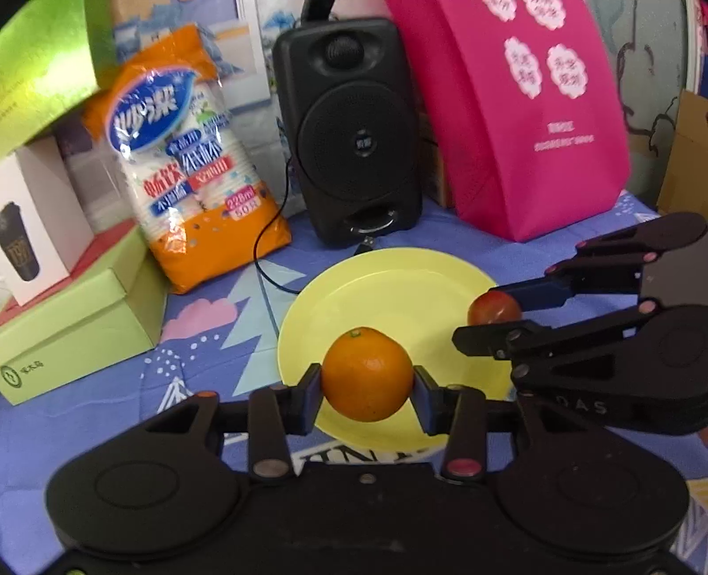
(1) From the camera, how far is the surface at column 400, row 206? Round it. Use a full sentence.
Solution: Looking through the camera, the surface at column 400, row 206 is about 35 centimetres away.
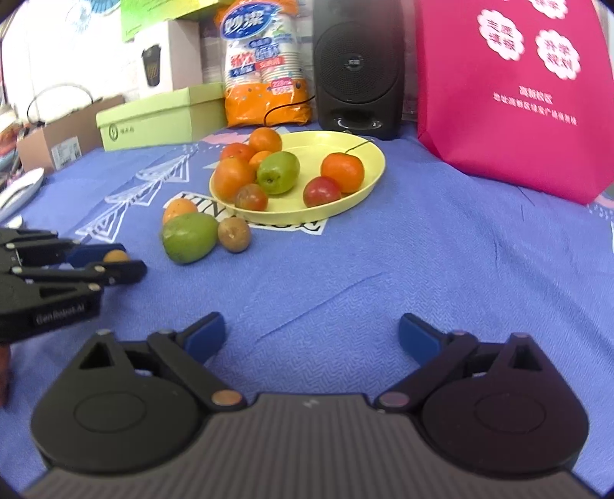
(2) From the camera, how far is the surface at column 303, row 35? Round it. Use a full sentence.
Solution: Looking through the camera, the surface at column 303, row 35 is about 41 centimetres away.
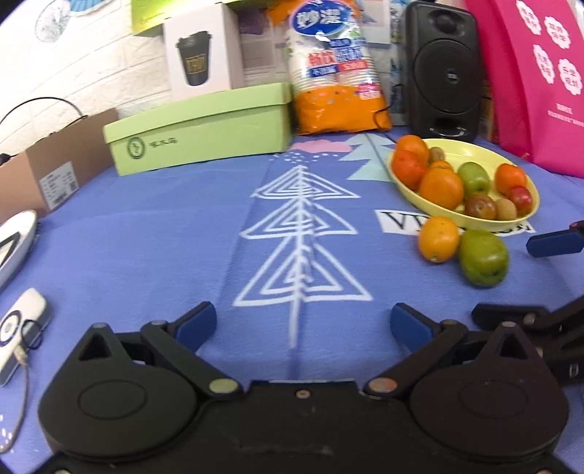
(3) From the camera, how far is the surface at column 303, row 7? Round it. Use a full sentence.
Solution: Looking through the camera, the surface at column 303, row 7 is about 31 centimetres away.
